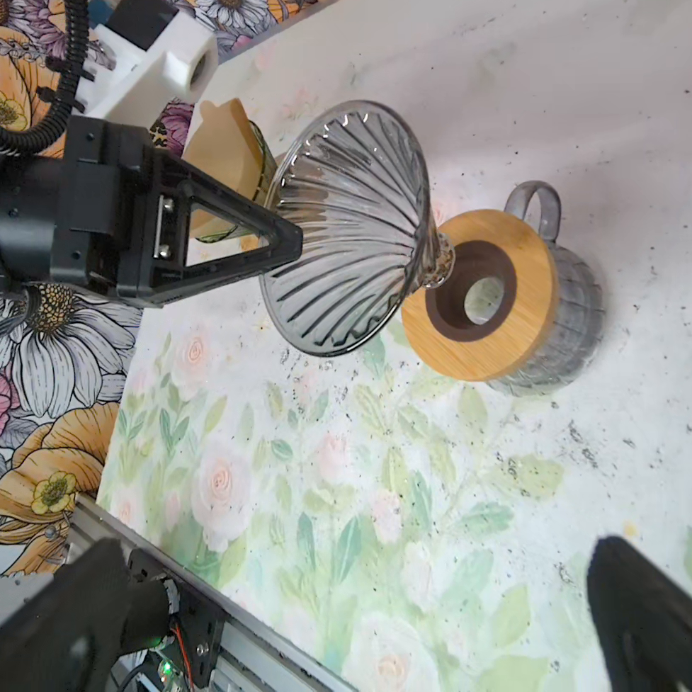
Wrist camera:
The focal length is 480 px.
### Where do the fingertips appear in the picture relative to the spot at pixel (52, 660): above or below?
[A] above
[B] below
[A] above

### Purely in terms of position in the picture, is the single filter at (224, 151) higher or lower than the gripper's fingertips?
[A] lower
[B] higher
[B] higher

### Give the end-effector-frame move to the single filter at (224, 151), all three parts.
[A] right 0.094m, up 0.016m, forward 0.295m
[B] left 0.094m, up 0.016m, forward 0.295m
[B] left 0.094m, up 0.016m, forward 0.295m

